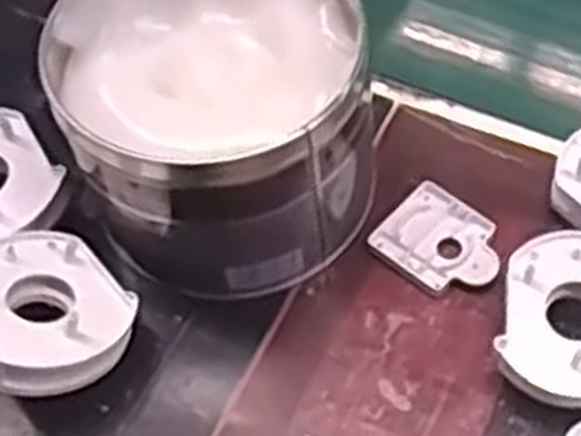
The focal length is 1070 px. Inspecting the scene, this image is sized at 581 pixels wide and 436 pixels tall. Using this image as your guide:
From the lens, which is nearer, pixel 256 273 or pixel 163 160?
pixel 163 160

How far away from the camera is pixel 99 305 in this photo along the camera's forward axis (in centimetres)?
45.4

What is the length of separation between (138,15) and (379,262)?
15.3 cm

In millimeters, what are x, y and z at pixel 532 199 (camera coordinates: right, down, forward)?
(114, -8, 495)

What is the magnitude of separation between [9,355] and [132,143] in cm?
9.3

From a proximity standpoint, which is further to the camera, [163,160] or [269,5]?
[269,5]

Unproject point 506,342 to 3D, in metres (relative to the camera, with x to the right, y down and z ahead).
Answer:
(0.087, 0.051, 0.428)

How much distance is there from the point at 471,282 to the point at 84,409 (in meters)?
0.17

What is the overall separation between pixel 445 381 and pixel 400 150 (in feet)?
0.41

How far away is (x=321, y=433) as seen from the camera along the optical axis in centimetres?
44.7

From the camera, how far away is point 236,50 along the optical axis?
477 mm

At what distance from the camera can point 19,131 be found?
0.50 meters

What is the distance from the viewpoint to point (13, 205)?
0.49 metres

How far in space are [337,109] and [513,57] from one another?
0.543ft

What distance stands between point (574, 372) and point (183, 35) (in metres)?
0.22

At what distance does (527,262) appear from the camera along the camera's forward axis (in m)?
0.44

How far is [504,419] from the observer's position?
1.453 ft

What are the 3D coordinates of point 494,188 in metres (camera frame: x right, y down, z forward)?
(0.096, -0.014, 0.498)

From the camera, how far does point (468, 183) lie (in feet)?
1.65

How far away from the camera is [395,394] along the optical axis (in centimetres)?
45.3
